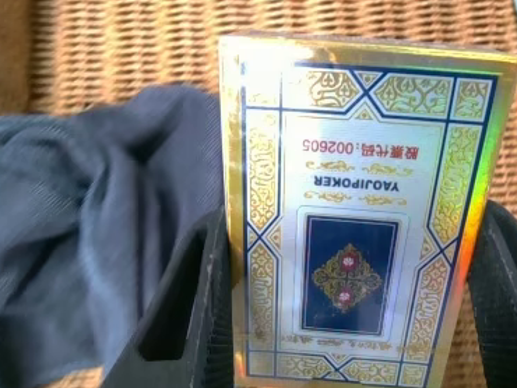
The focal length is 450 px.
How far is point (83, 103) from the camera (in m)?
0.25
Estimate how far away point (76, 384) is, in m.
0.23
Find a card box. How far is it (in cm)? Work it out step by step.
Position in the image: (351, 136)
Endpoints: (227, 206), (479, 226)
Span in the image = sqrt((479 - 227)^2 + (226 - 206)^2) = 253 px
True span: about 5.7 cm
Depth = focal length * true span / span in the image = 450 * 5.7 / 253 = 10.1 cm
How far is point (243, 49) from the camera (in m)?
0.09
